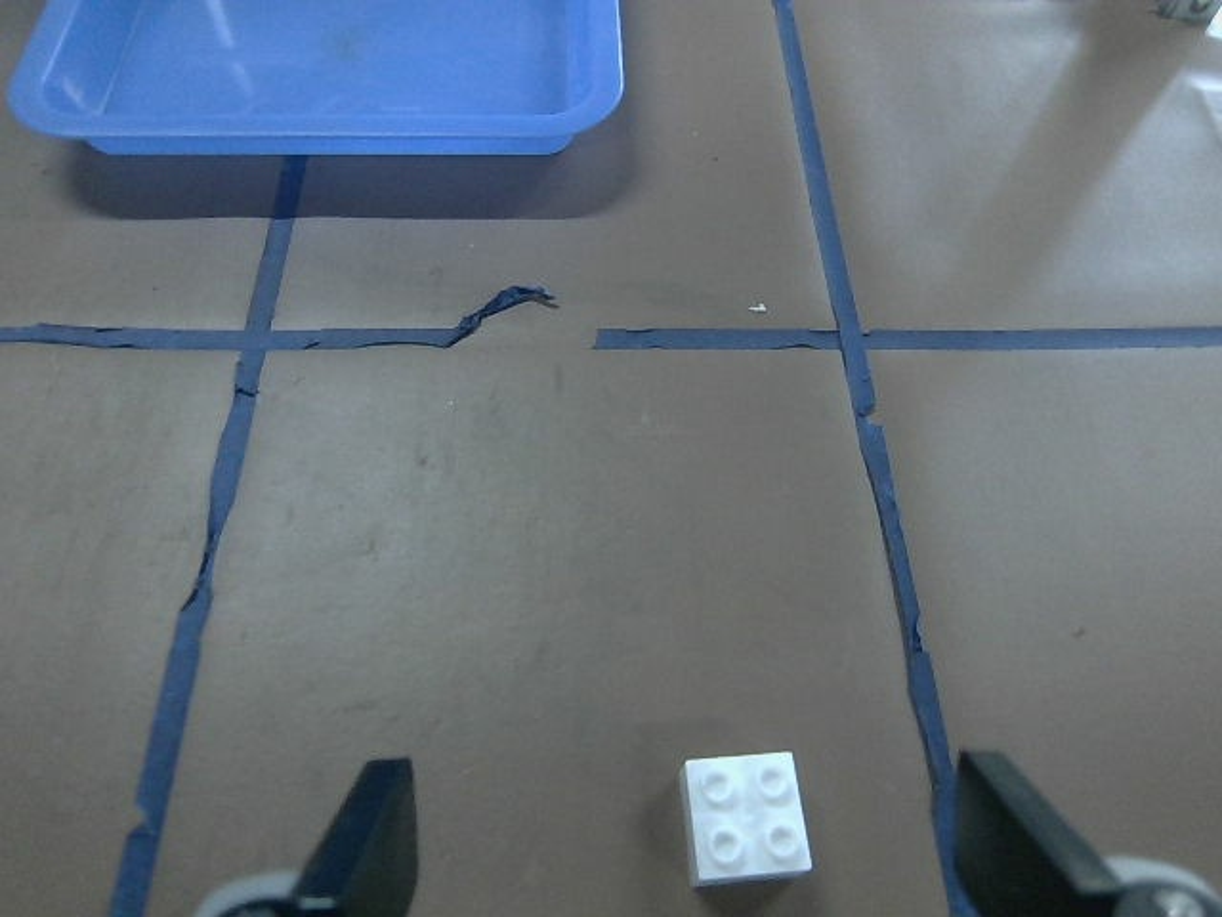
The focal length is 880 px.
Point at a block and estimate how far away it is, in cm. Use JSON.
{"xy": [745, 822], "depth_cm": 24.6}
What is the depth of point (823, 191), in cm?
40.7
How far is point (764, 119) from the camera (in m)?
0.433
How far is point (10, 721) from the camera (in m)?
0.272
